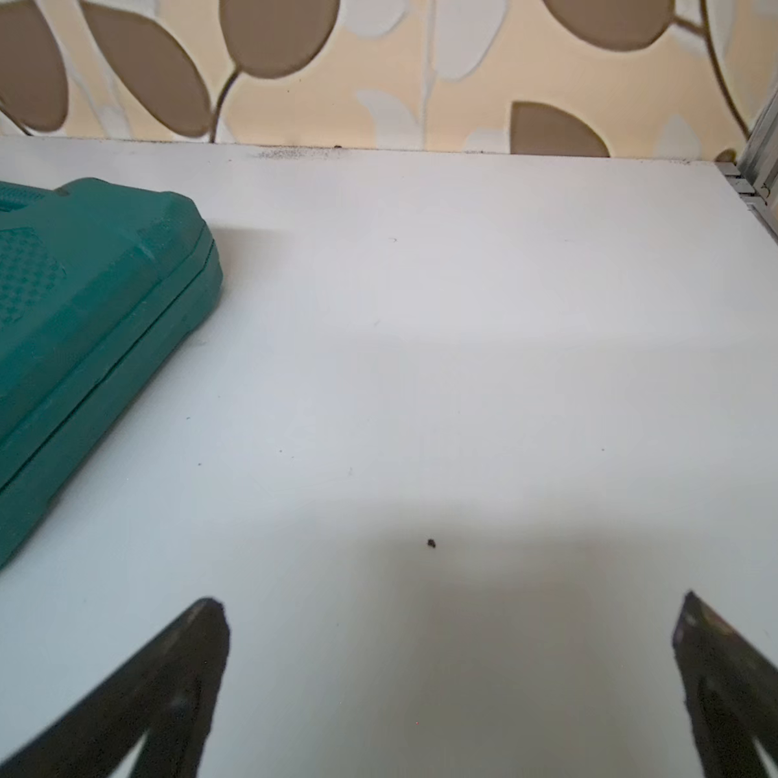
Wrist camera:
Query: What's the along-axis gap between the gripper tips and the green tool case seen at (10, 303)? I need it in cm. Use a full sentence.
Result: Projected onto the approach axis, the distance from the fingertips to the green tool case comes to 10.3 centimetres.
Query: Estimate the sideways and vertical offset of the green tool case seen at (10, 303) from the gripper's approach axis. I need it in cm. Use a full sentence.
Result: To line the gripper up with the green tool case seen at (10, 303) in its own frame, it should move 17.6 centimetres to the left and 3.7 centimetres up.
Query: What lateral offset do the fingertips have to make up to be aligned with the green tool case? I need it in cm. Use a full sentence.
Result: With respect to the gripper tips, the lateral displacement of the green tool case is 17.6 centimetres to the left.
